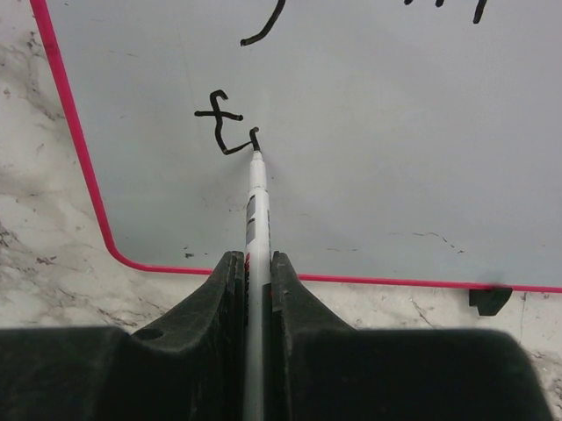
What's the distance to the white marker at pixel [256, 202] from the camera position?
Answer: 16.0 centimetres
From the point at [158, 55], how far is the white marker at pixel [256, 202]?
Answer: 7.5 centimetres
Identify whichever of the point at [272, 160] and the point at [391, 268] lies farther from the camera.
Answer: the point at [391, 268]
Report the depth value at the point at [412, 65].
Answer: 16.6 centimetres
